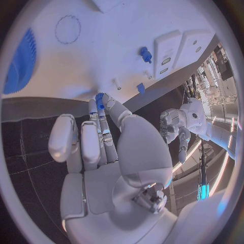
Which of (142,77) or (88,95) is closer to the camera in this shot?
(88,95)

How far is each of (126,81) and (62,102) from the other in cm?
14.7

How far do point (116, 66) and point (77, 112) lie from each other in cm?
14.9

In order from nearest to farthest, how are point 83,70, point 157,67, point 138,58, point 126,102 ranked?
point 83,70 → point 138,58 → point 157,67 → point 126,102

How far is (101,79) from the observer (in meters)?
0.112

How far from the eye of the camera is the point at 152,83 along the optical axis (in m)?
0.216

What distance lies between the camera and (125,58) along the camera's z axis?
89 mm

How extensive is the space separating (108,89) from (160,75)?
0.152 m

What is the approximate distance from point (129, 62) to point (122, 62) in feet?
0.045

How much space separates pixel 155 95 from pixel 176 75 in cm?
20.3

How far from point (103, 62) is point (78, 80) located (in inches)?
1.70

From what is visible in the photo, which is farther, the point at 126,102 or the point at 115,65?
the point at 126,102

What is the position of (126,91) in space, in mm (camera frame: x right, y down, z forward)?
(22, -75, 199)

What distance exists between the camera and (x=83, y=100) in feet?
0.461

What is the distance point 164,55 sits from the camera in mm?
89

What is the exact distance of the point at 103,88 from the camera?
0.451 ft

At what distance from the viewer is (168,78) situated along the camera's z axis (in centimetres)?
22.3

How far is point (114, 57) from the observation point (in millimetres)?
80

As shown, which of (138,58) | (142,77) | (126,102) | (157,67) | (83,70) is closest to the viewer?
(83,70)

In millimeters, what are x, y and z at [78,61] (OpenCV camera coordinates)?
(-50, -58, 61)

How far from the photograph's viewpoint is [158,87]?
0.928 feet

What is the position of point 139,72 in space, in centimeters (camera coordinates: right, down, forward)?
(4.3, -8.9, 13.3)
